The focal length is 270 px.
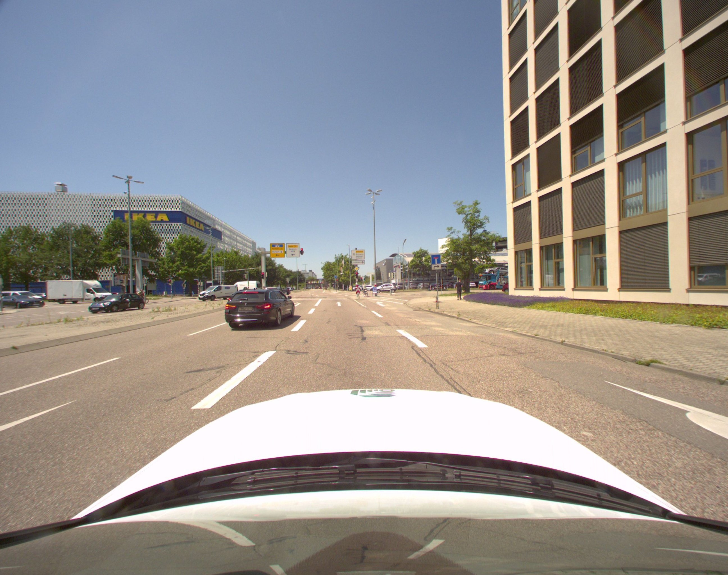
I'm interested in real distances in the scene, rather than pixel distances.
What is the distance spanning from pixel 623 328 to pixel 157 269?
8159 centimetres

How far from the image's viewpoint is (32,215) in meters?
74.3

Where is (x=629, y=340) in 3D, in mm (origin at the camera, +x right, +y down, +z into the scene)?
(6632, 1371, 6942)

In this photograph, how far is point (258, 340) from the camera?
312 inches

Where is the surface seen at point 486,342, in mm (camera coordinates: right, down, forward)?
(3112, 1471, 7223)

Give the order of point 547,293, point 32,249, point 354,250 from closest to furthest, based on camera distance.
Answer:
1. point 547,293
2. point 354,250
3. point 32,249

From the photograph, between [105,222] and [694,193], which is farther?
[105,222]

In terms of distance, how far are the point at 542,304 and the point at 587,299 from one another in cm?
273

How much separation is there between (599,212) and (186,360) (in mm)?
20130

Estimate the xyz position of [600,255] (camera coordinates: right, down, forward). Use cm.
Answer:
(1321, -174, 1555)

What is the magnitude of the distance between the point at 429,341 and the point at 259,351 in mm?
4379

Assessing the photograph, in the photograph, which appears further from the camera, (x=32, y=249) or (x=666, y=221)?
(x=32, y=249)

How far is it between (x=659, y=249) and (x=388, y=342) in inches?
565

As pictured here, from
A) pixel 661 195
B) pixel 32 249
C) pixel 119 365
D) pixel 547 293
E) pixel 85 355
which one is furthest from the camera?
pixel 32 249

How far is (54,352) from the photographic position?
729 centimetres

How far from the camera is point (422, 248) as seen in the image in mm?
52143

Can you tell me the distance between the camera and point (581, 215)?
16420 millimetres

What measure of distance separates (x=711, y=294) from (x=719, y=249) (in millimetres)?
1769

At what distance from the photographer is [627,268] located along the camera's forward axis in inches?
551

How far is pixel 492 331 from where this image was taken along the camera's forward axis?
9.19 m

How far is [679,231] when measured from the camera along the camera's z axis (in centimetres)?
1175

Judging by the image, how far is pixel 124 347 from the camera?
7.55m

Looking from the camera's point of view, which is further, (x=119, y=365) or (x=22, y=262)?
(x=22, y=262)
